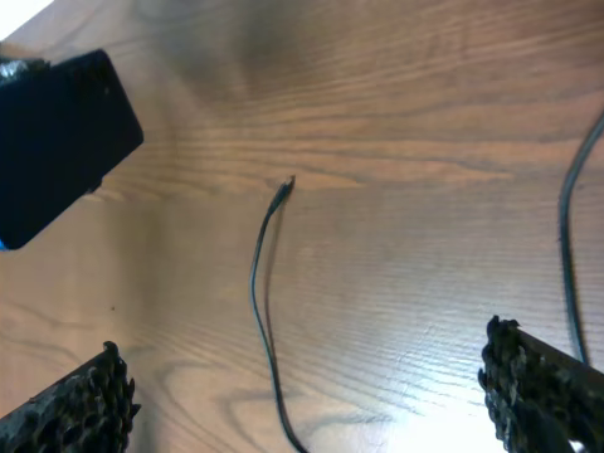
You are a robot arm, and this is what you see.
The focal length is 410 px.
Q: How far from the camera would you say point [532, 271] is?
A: 256 millimeters.
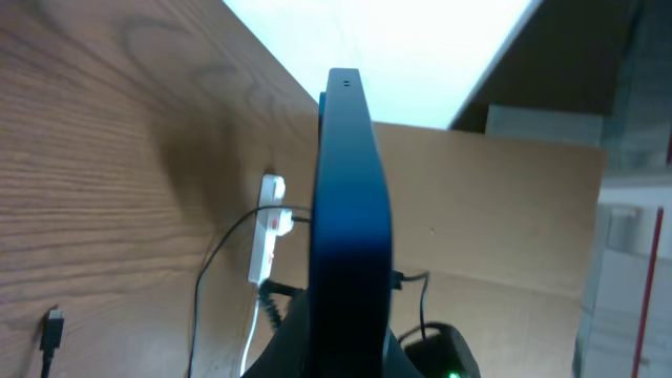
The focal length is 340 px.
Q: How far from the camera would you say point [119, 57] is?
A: 292 millimeters.
